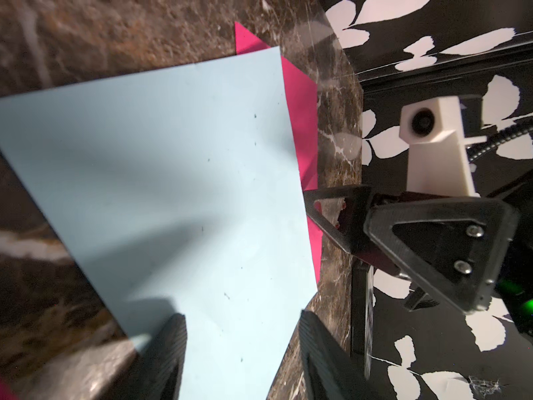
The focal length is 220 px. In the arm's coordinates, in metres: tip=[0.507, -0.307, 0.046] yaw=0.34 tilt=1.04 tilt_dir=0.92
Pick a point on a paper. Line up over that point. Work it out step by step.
Paper: at (153, 161)
Going straight down, the gripper lands at: (200, 306)
Error right in the picture ≈ -0.028 m
Error up in the picture ≈ 0.062 m
Picture right, in the arm's axes = (cos(yaw), sin(yaw)) = (cos(0.34), sin(0.34)) = (0.943, 0.333)
Picture up, in the arm's axes = (-sin(yaw), cos(yaw)) = (-0.333, 0.943)
Move = error right * picture right + error up * picture up = -0.028 * (0.943, 0.333) + 0.062 * (-0.333, 0.943) = (-0.047, 0.049) m
Goal = tip + move = (0.507, -0.307) + (-0.047, 0.049) = (0.460, -0.258) m
Length of the move = sqrt((-0.047)^2 + 0.049^2) = 0.068 m
Already lined up (within 0.02 m)? 0.068 >= 0.02, so no
